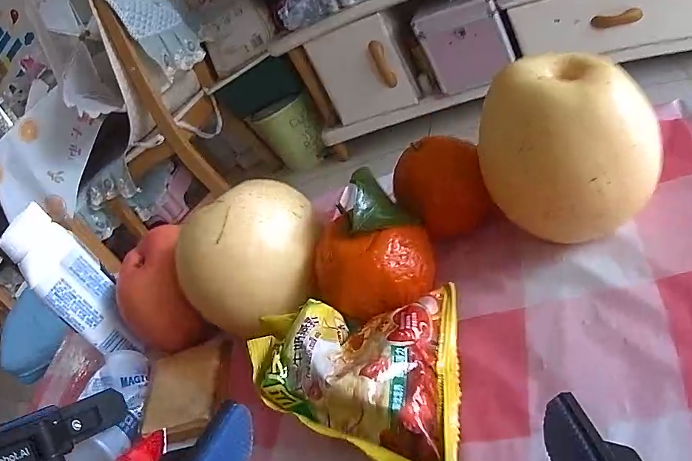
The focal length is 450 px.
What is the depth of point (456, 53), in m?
1.03
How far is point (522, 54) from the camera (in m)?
1.03
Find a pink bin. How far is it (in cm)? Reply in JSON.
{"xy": [458, 29], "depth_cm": 98.3}
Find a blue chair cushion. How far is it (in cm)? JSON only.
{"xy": [31, 336], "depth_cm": 56.6}
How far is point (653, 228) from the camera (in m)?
0.17
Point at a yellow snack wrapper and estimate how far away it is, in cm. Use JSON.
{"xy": [380, 386], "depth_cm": 14.5}
